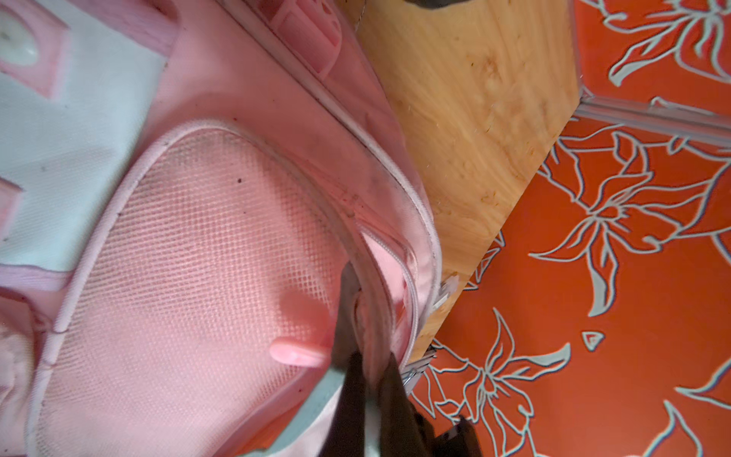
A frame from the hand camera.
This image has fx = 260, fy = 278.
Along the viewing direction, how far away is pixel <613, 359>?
526 millimetres.
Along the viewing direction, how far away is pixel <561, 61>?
447 millimetres.
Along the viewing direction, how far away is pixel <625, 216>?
554 millimetres.
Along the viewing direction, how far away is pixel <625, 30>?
416 millimetres.
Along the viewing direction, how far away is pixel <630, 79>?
503 millimetres.
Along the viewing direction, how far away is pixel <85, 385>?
114 millimetres.
